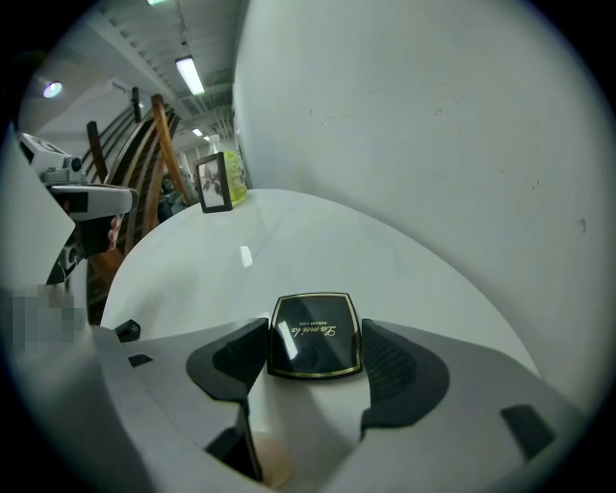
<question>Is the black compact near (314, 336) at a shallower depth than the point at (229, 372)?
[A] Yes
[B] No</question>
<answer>B</answer>
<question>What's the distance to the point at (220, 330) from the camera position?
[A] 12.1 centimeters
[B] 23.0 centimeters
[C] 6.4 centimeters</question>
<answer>C</answer>
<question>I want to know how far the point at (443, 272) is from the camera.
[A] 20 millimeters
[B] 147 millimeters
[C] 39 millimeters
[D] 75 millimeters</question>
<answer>B</answer>
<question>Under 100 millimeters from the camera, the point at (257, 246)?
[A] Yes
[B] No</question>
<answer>B</answer>
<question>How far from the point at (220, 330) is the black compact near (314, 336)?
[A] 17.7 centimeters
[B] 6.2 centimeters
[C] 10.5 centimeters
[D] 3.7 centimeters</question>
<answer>B</answer>
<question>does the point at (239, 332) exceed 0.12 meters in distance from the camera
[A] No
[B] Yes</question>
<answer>A</answer>
